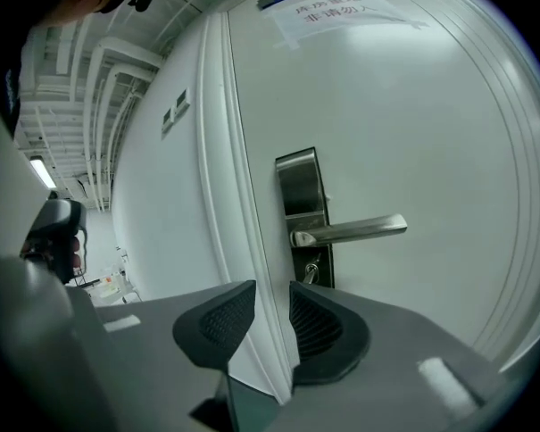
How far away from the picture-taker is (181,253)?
0.422 meters

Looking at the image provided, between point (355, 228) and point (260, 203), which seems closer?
point (355, 228)

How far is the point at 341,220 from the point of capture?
0.625 feet

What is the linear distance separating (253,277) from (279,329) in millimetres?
163

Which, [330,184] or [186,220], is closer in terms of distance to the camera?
[330,184]

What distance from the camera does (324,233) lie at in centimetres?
14.9

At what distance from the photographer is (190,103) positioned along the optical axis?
32.5 centimetres

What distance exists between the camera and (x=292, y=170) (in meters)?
0.209

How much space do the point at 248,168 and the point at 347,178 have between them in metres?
0.180

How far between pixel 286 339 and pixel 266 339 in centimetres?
6.0

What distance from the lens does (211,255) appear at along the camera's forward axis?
33.9 cm

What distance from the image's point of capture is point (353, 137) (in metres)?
0.165

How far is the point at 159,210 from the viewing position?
478mm

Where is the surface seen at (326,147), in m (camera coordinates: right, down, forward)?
(0.087, -0.107, 0.187)

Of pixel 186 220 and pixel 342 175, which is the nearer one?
pixel 342 175

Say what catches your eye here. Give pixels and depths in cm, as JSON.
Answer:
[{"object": "plate", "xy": [300, 192], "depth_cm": 20.7}, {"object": "small key", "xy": [311, 274], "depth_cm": 21.4}]

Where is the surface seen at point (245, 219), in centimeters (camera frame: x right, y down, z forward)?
(-5.0, 0.6, 26.8)

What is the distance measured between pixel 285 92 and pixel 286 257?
313 millimetres
